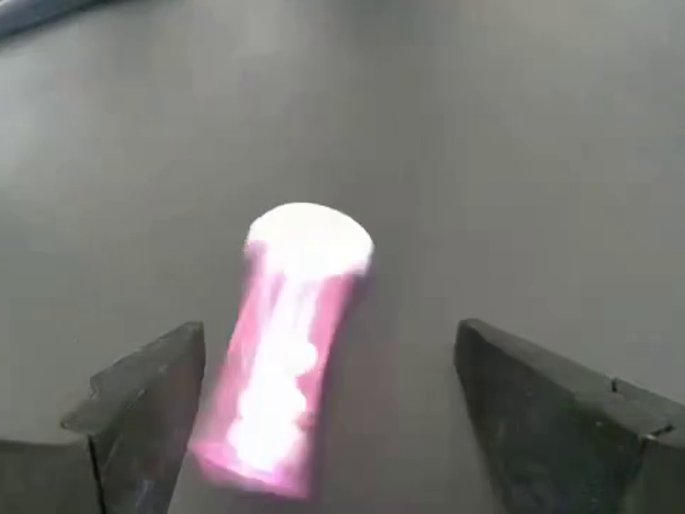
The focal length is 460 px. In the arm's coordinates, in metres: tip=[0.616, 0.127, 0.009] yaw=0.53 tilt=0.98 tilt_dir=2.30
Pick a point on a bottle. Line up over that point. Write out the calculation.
Bottle: pixel (284, 359)
Going straight down, the gripper lands at: (332, 341)
Offset right in the image ~ -0.011 m
Offset up in the image ~ -0.005 m
Image right, in the arm's axes = (cos(yaw), sin(yaw)) = (cos(0.53), sin(0.53)) = (0.863, 0.506)
Image up, in the arm's axes = (-sin(yaw), cos(yaw)) = (-0.506, 0.863)
Move = offset right * image right + offset up * image up = -0.011 * (0.863, 0.506) + (-0.005) * (-0.506, 0.863) = (-0.007, -0.010) m
Goal = tip + move = (0.616, 0.127) + (-0.007, -0.010) = (0.609, 0.117) m
Distance to move = sqrt((-0.007)**2 + (-0.010)**2) = 0.012 m
Lined up to begin with (within 0.02 m)? 0.012 < 0.02, so yes
